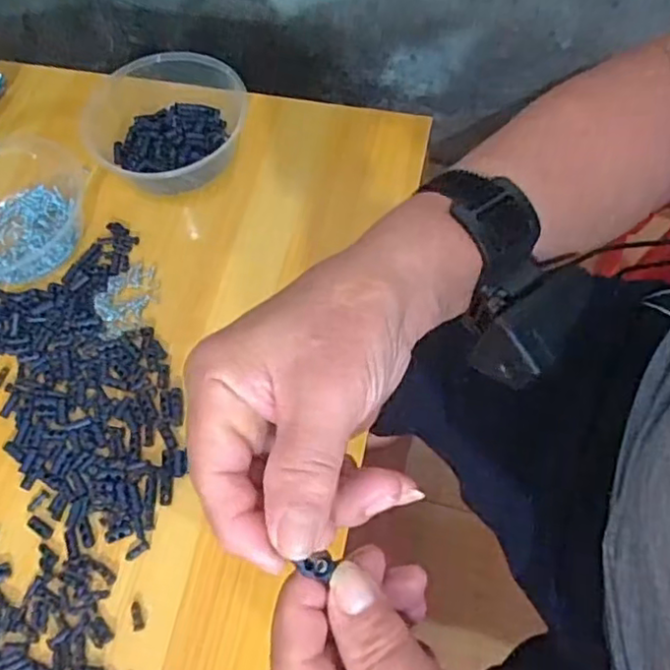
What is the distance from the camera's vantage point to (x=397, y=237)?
0.266m

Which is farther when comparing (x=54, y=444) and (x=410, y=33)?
(x=410, y=33)

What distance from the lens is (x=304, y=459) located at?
0.226 m

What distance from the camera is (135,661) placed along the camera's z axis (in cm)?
41.3

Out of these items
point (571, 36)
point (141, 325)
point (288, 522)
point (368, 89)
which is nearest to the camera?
point (288, 522)

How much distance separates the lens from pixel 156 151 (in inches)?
21.75

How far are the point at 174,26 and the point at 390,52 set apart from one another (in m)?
0.347

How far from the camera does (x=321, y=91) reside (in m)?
1.045

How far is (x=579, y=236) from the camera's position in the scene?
0.323 m

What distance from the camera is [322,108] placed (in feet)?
1.938

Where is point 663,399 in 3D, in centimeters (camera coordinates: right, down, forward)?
(19.8, 3.7, 40.9)

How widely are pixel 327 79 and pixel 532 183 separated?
0.810m

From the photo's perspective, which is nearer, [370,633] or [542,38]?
[370,633]

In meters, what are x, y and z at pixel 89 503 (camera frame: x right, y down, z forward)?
(-0.172, 0.115, 0.447)

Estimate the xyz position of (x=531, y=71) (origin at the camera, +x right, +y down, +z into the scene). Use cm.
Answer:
(30.6, -41.4, 98.3)

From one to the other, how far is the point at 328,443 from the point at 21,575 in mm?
313

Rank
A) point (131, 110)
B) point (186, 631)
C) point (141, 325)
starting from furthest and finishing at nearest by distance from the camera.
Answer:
point (131, 110)
point (141, 325)
point (186, 631)

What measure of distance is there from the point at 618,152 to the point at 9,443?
43.9 centimetres

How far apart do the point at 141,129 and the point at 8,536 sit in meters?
0.352

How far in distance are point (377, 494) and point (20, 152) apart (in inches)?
17.07

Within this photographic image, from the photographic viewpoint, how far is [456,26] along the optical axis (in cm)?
90.6

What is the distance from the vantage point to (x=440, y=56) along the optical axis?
3.146 ft

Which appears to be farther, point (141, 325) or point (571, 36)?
point (571, 36)
